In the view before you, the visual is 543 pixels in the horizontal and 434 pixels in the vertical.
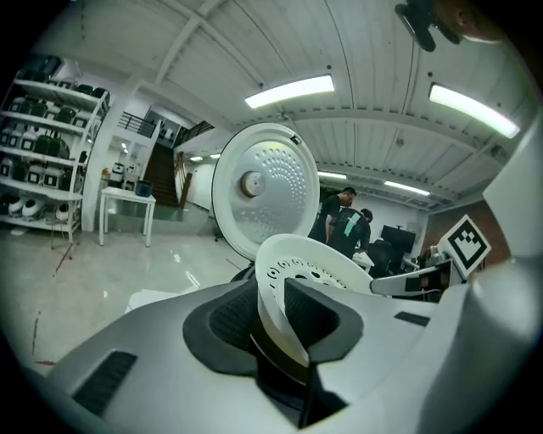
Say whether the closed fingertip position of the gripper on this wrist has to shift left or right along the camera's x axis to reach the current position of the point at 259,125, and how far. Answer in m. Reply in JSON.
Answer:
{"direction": "left", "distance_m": 0.028}

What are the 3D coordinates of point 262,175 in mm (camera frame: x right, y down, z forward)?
(-16, -70, 211)

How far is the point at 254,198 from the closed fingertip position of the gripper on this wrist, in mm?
139

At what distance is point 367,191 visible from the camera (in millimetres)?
3765

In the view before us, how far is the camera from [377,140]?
173.8 cm

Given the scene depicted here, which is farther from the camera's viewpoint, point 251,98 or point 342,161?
point 342,161

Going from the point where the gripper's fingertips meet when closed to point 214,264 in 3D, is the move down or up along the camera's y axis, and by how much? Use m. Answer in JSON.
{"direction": "down", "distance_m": 0.695}

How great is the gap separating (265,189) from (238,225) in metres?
0.079

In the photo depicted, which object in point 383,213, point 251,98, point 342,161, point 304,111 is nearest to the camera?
point 251,98

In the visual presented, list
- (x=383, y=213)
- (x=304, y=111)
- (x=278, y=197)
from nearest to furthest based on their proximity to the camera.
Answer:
(x=278, y=197) < (x=304, y=111) < (x=383, y=213)

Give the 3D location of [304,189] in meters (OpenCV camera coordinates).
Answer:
(0.078, -0.067, 0.302)

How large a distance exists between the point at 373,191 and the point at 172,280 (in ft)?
17.956

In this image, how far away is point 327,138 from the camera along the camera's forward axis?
7.603 ft

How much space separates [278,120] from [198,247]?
2.814 m

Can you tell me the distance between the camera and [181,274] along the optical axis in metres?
1.341

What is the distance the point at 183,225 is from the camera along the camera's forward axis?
254.2 centimetres

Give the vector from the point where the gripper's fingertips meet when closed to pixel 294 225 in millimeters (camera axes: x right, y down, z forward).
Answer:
(47, -34, 193)

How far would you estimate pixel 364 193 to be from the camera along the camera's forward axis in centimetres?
387.7

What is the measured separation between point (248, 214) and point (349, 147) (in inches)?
121.90

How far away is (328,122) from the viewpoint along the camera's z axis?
185.3cm

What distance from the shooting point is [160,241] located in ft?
6.114

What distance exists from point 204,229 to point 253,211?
3167 mm

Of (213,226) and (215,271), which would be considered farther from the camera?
(213,226)

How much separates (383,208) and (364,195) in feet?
2.761

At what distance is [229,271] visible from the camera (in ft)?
5.852

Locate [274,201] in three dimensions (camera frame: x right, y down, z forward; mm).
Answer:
(5, -30, 247)
